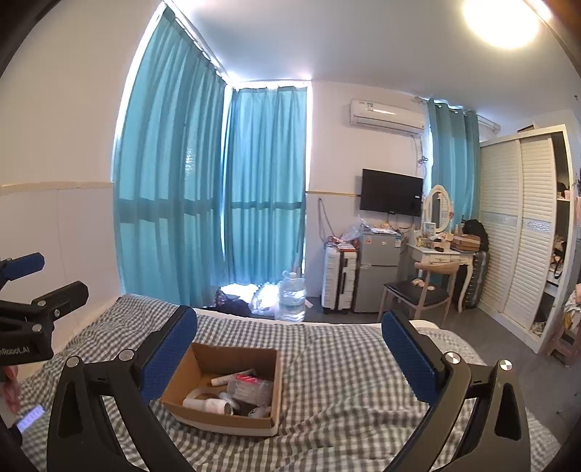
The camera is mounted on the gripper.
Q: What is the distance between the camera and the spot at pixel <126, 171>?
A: I'd estimate 93.8 centimeters.
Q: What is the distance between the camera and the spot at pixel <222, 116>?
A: I'd estimate 212.9 centimeters.
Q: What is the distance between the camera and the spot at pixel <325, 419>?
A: I'd estimate 32.9 centimeters.
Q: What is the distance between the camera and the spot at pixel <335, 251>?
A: I'd estimate 201.8 centimeters.
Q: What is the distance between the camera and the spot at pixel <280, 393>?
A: I'd estimate 40.6 centimeters.
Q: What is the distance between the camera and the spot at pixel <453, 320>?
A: I'd estimate 180.7 centimeters.
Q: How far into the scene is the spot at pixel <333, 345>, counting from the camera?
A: 55.0 centimeters or so.
